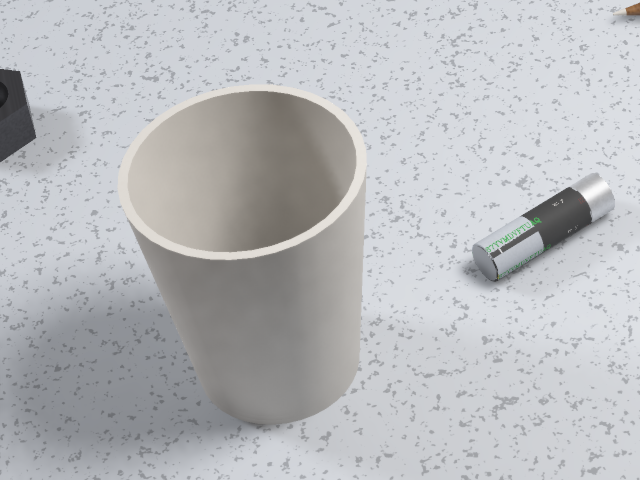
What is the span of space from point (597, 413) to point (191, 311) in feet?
0.431

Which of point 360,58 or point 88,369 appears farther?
point 360,58

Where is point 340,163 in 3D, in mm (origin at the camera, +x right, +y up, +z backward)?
(6, 23, -707)

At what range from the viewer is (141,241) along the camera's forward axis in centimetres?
68.0

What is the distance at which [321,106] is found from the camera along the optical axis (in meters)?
0.702

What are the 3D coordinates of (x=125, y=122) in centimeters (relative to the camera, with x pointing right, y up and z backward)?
(-7.0, 4.2, -83.8)

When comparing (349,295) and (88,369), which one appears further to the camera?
(88,369)

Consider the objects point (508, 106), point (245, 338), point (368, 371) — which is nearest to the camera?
point (245, 338)

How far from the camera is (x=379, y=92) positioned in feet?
2.735

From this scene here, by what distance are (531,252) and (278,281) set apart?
11.9 centimetres

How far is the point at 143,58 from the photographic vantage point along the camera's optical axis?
86.2 centimetres

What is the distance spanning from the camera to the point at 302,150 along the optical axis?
719 millimetres

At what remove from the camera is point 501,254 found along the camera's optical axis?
75.3 centimetres

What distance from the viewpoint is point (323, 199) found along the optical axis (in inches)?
28.58

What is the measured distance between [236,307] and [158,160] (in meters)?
0.058

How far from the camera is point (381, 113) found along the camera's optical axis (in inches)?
32.51

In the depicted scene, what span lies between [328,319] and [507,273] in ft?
0.276

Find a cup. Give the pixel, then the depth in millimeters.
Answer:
(248,196), 735 millimeters
